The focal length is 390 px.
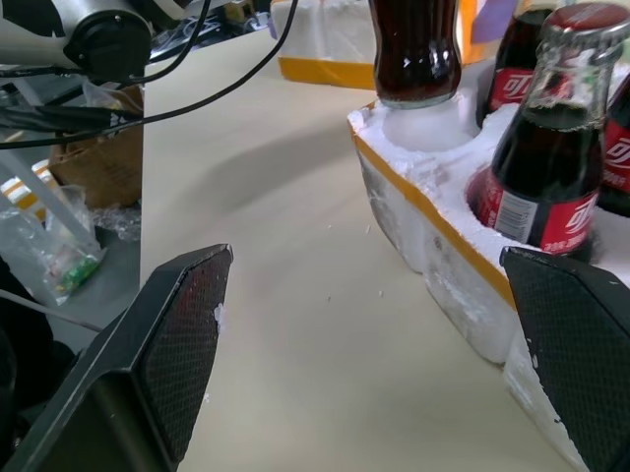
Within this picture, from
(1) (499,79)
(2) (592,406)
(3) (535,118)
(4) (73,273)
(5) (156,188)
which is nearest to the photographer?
(2) (592,406)

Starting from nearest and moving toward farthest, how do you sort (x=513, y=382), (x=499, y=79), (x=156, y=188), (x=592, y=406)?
(x=592, y=406), (x=513, y=382), (x=499, y=79), (x=156, y=188)

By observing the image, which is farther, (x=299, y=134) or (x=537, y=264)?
(x=299, y=134)

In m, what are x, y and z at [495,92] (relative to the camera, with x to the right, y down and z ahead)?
(0.128, -0.098, 0.265)

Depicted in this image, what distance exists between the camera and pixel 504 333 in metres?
0.20

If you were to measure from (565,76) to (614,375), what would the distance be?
0.418ft

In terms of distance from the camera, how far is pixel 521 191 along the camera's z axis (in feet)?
0.59

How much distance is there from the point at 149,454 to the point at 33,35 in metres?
0.35

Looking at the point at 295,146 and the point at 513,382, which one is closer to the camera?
the point at 513,382

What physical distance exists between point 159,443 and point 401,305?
9.39 inches

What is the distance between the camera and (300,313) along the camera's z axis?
0.967 ft

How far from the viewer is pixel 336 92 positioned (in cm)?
50.9

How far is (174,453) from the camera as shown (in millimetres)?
66

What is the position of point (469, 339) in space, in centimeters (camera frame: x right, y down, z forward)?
(10.1, 6.7, 24.7)

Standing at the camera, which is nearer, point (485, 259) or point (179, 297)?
point (179, 297)

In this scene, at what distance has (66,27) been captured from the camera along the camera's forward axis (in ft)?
0.95

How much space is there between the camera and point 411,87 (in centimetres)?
23.6

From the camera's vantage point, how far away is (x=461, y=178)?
21.9cm

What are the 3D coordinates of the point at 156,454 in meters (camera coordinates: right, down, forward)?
(-0.025, 0.036, 0.063)

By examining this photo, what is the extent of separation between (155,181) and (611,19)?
1.408 ft

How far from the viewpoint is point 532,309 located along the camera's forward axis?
0.09 metres

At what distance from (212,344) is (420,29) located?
0.21 m
